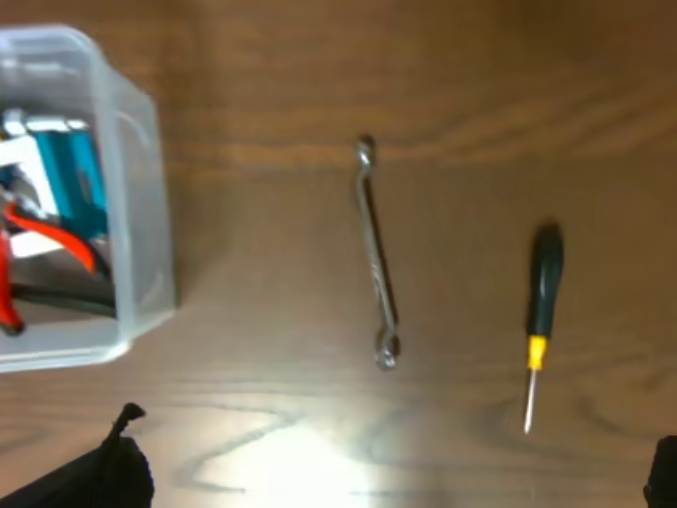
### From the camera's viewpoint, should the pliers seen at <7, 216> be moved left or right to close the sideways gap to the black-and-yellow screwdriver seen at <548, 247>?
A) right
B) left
A) right

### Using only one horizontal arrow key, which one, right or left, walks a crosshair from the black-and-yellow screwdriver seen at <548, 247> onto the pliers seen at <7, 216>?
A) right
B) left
B) left

